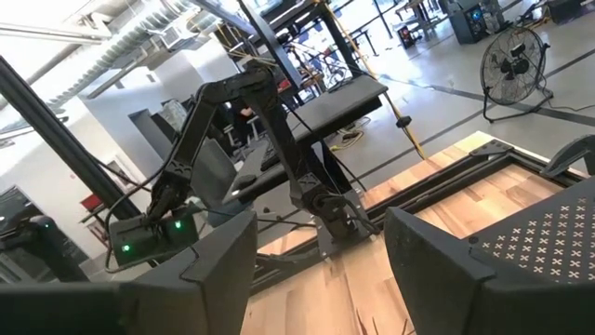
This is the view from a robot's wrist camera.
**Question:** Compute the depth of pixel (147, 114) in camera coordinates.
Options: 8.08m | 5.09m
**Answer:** 5.09m

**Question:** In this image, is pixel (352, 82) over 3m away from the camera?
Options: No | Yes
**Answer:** No

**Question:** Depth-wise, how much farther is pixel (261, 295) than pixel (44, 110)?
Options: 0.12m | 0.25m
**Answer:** 0.12m

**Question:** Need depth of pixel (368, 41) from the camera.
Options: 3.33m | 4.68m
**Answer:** 4.68m

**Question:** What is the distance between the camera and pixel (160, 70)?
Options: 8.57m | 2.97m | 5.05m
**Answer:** 5.05m

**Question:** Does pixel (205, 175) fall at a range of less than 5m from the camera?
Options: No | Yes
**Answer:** Yes

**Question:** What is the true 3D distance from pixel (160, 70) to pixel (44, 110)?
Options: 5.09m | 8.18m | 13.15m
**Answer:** 5.09m

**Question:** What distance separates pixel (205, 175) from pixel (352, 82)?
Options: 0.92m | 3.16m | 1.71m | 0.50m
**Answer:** 1.71m

